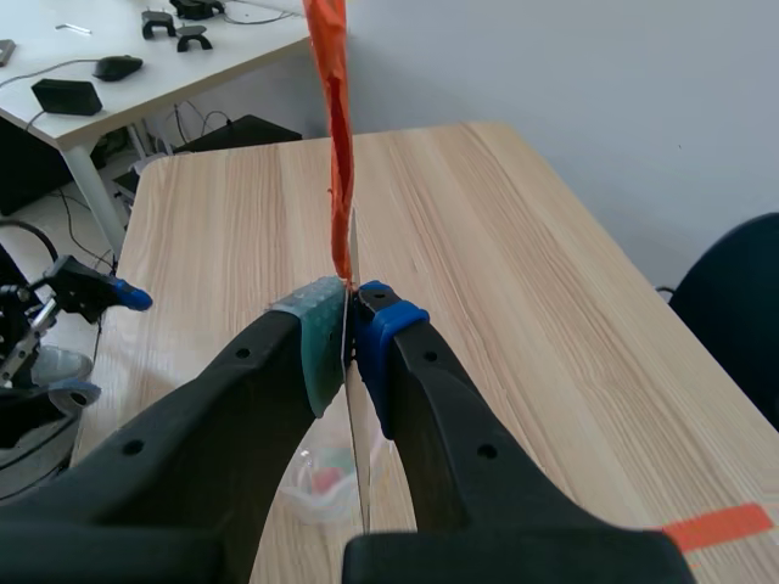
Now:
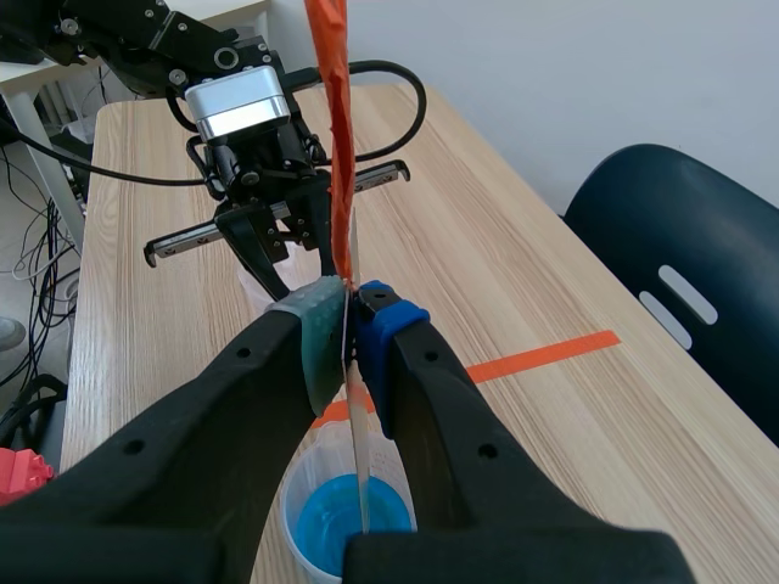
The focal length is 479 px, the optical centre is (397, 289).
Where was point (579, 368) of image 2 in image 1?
[708, 566]
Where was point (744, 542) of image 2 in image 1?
out of view
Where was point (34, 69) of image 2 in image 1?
[89, 122]
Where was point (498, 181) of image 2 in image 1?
[590, 256]
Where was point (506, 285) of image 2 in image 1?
[600, 417]
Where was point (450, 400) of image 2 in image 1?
on the gripper
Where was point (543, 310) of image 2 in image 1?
[651, 461]
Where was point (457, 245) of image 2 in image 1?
[535, 351]
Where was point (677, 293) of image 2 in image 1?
out of view
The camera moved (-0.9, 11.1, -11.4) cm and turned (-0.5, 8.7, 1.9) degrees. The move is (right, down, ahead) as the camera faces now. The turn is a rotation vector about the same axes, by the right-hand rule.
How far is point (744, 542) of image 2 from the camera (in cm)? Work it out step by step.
Match in image 1: out of view, so can't triangulate
Estimated depth ~ 37.9 cm
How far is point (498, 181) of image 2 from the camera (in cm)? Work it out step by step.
Match in image 1: (590, 256)
Lens distortion: small
Corrected for the turn = (590, 256) rotated by (0.5, -8.7, -1.9) degrees = (509, 249)
Shift in y = 249 - 181 = 68 px
Pixels from centre = 249 - 289 = -40 px
Depth = (focal length * move down - pixels from centre * move ahead) / shift = (479 * 11.1 - (-40) * (-11.4)) / 68 = (5316.9 - 456) / 68 = 4860.9 / 68 = 71.5 cm
